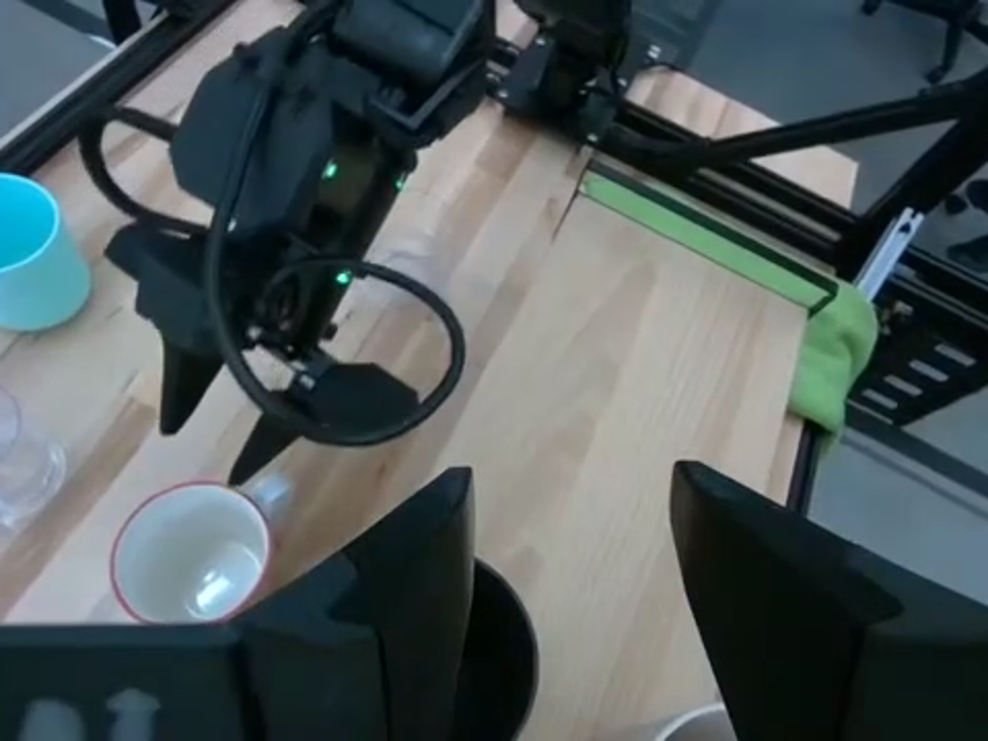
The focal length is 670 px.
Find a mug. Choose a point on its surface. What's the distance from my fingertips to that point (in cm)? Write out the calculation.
Where the fingertips would meet: pixel (570, 493), depth ≈ 11.0 cm
Mug: pixel (196, 554), depth ≈ 37.9 cm
Forward = object depth − fingertip depth = 37.9 − 11.0 = 26.9 cm
Right of the fingertips ≈ -18.9 cm
Down from the fingertips ≈ 8.3 cm
Straight-line distance = √(forward² + right² + down²) = √(26.9² + (-18.9)² + 8.3²) = 33.9 cm
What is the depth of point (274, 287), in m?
0.312
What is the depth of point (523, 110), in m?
0.719
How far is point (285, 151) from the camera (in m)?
0.265
